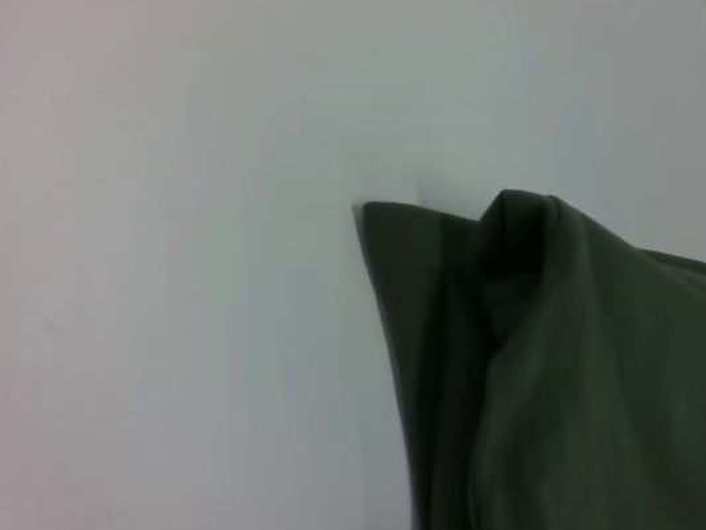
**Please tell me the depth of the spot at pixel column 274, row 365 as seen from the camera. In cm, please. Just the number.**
20.3

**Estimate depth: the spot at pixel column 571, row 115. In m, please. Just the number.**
0.331

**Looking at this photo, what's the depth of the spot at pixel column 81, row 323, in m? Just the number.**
0.179

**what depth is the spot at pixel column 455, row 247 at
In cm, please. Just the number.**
25.3

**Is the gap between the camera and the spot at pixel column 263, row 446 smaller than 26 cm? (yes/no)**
yes

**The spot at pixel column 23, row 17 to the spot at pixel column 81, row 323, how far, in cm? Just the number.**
8.0

